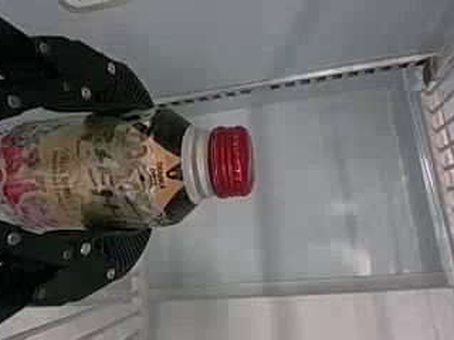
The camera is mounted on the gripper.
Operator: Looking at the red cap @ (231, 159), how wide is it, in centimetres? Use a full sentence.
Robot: To fit around the red cap @ (231, 159), the fingers should spread 2.0 cm.
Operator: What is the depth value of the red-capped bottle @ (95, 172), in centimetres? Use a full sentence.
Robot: The red-capped bottle @ (95, 172) lies at roughly 14.7 cm from the camera.
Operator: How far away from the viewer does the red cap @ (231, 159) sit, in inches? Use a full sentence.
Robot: The red cap @ (231, 159) is at a depth of 5.5 in.
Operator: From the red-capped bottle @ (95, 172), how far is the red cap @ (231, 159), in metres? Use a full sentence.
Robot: The red cap @ (231, 159) lies at a distance from the red-capped bottle @ (95, 172) of about 0.067 m.
